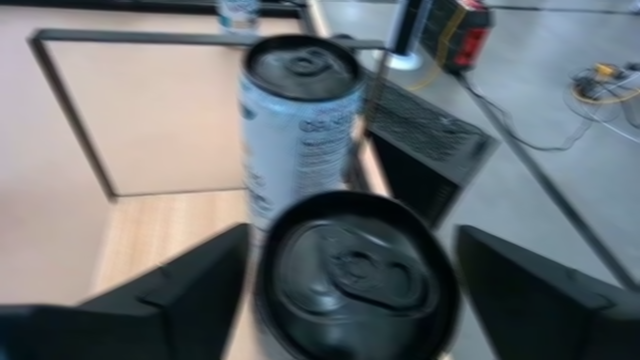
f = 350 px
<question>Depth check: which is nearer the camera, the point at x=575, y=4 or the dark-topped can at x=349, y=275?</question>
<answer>dark-topped can at x=349, y=275</answer>
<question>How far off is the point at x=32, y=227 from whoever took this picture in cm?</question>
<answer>30.3</answer>
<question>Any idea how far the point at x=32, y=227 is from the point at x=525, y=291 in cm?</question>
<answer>37.7</answer>
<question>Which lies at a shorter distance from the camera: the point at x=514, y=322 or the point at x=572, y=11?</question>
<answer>point at x=514, y=322</answer>
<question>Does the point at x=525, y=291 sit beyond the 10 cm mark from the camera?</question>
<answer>no</answer>
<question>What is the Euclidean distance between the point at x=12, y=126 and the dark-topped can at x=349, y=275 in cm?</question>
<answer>45.5</answer>
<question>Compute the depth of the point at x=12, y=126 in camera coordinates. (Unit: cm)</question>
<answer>37.8</answer>
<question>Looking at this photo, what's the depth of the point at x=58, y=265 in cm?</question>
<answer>28.4</answer>
